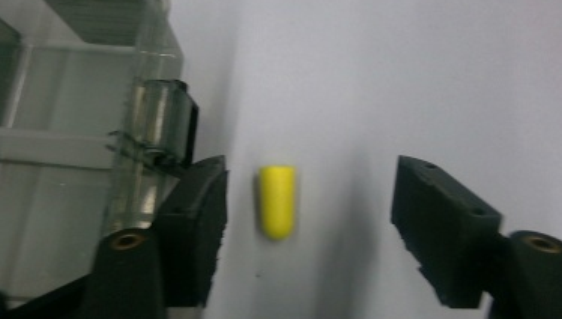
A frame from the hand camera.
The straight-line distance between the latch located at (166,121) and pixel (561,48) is 16.3 cm.
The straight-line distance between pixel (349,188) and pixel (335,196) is 0.6 cm.
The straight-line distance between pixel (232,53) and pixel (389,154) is 7.5 cm.
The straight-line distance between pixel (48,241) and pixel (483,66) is 18.1 cm.
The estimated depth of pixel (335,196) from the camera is 12.2 cm.
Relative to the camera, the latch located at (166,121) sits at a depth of 9.2 cm.
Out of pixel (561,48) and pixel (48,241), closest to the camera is pixel (48,241).
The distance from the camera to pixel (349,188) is 12.3 cm.
